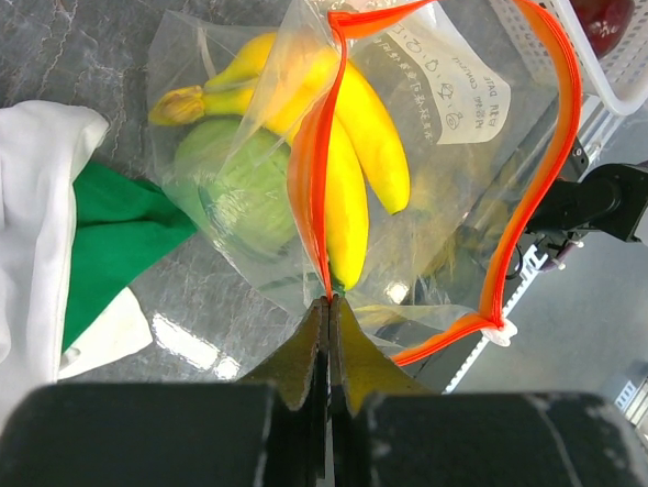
Input: What depth does the camera see the surface at (178, 224) at? Give it in inches. Just the number.
Output: 13.3
Input: Find the distance between the surface at (7, 18) and the camera. Give it in inches. Just the number.
Output: 11.1
Input: Estimate the camera's range to the surface at (612, 111). Give it in inches. Just the number.
Output: 15.4
Input: Report the depth difference of the surface at (603, 258) with respect to the surface at (198, 99). Give it in inches. Just the number.
Output: 11.3
Input: The surface at (522, 131) and the surface at (78, 87): which one is nearer to the camera?
Output: surface at (78, 87)
Input: Estimate the real-world distance between the surface at (612, 111) and the surface at (603, 258). Give it in inches. Just the number.
Output: 11.0
